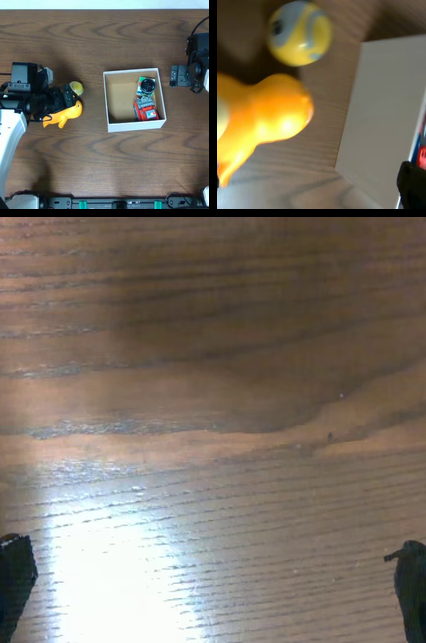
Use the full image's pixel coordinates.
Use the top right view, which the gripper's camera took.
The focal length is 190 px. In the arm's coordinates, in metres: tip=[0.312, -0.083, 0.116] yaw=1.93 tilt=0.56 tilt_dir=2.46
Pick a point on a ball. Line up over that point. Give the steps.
Ball: pixel (299, 32)
Where the gripper would land: (262, 131)
Gap right in the picture: about 0.032 m
Gap up in the picture: about 0.082 m
Picture right, in the arm's axes = (cos(yaw), sin(yaw)) = (cos(1.93), sin(1.93)) = (-0.352, 0.936)
Picture up, in the arm's axes = (-sin(yaw), cos(yaw)) = (-0.936, -0.352)
Move = gap right * picture right + gap up * picture up = 0.032 * (-0.352, 0.936) + 0.082 * (-0.936, -0.352) = (-0.088, 0.001) m
Goal = tip + move = (0.312, -0.083) + (-0.088, 0.001) = (0.224, -0.082) m
Length of the move = sqrt((-0.088)^2 + 0.001^2) = 0.088 m
Lined up before the move (within 0.02 m)? 0.088 >= 0.02, so no
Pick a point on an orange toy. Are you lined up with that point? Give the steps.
Orange toy: pixel (234, 124)
Where the gripper would land: (262, 131)
Gap right in the picture: about -0.023 m
Gap up in the picture: about 0.011 m
Picture right, in the arm's axes = (cos(yaw), sin(yaw)) = (cos(1.93), sin(1.93)) = (-0.352, 0.936)
Picture up, in the arm's axes = (-sin(yaw), cos(yaw)) = (-0.936, -0.352)
Move = gap right * picture right + gap up * picture up = -0.023 * (-0.352, 0.936) + 0.011 * (-0.936, -0.352) = (-0.002, -0.025) m
Goal = tip + move = (0.312, -0.083) + (-0.002, -0.025) = (0.310, -0.108) m
Length of the move = sqrt((-0.002)^2 + (-0.025)^2) = 0.025 m
Lined up (within 0.02 m)? 0.025 >= 0.02, so no
